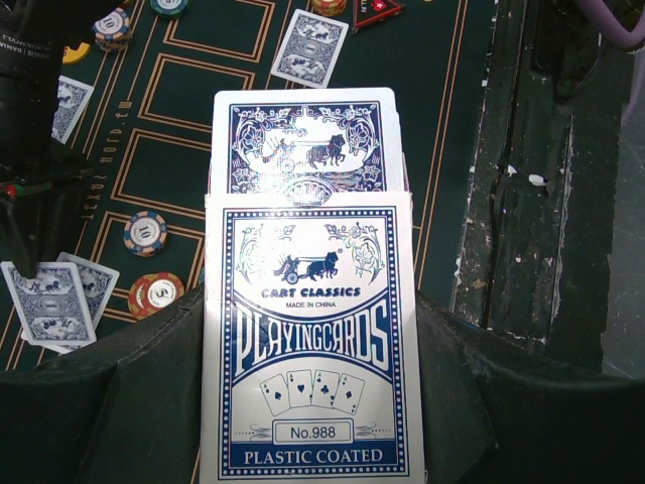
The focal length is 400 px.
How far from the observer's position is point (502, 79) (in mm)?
443

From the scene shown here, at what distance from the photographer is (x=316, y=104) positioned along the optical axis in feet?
0.449

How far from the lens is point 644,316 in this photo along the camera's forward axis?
39.7 cm

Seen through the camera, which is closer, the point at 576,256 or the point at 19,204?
the point at 19,204

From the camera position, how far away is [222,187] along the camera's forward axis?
0.423 ft

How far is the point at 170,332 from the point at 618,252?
473 mm

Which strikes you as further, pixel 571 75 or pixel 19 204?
pixel 571 75

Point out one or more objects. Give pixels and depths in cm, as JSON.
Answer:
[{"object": "deck", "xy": [303, 147], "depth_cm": 13.3}, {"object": "card box", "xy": [308, 354], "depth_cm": 11.5}]

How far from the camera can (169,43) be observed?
430 millimetres

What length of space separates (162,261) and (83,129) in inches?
6.56

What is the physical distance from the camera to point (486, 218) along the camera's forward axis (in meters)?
0.413

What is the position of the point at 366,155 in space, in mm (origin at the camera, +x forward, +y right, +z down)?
(132, 17, -30)

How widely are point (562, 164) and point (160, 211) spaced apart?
42.9 cm

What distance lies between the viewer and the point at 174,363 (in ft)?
0.283

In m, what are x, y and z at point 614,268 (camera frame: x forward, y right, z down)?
(0.405, 0.311, 0.024)

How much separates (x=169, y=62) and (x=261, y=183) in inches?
14.69

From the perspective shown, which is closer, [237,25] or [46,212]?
[46,212]

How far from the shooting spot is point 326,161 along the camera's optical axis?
132 mm
